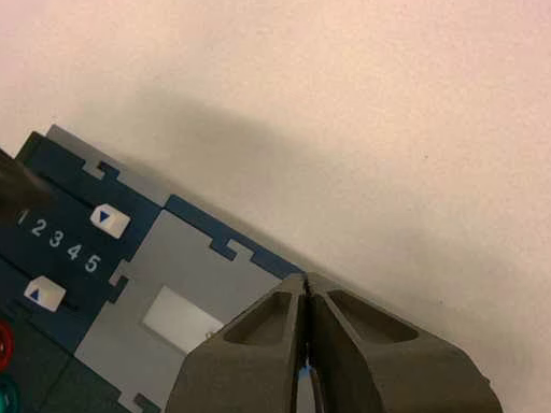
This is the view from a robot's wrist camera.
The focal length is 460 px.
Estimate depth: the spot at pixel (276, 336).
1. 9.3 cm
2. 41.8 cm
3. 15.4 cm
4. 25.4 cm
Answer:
1
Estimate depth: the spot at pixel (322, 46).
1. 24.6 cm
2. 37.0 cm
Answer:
2
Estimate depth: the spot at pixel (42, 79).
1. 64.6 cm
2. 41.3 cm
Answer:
2
